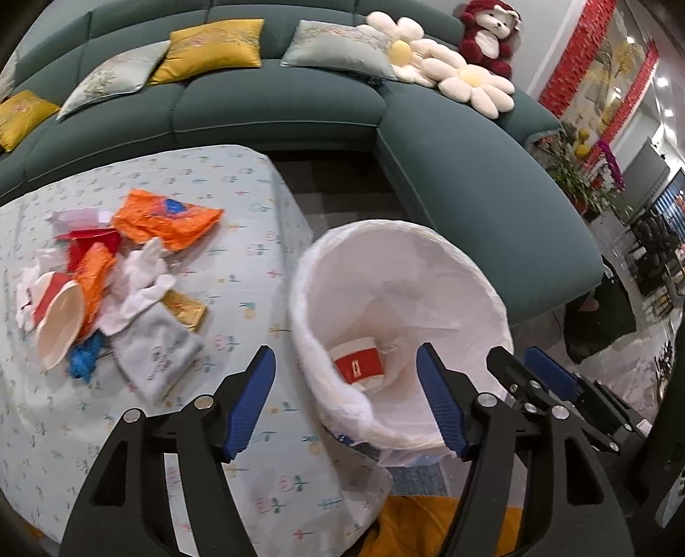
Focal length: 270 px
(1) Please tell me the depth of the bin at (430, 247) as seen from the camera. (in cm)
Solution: 33.1
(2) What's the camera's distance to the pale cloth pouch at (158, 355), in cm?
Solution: 18.3
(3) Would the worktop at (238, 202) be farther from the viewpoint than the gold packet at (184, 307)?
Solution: yes
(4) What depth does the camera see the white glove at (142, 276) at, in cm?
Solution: 20.1
